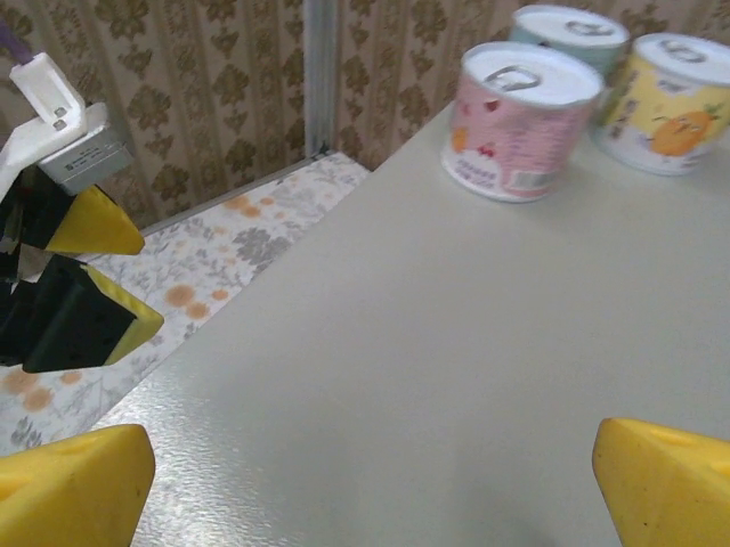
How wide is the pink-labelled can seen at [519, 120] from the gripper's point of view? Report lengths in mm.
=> 71 mm
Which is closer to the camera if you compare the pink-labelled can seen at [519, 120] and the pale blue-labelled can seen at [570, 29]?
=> the pink-labelled can
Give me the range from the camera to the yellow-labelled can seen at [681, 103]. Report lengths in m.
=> 0.263 m
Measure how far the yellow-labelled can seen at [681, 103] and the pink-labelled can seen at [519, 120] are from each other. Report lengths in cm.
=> 11.4 cm
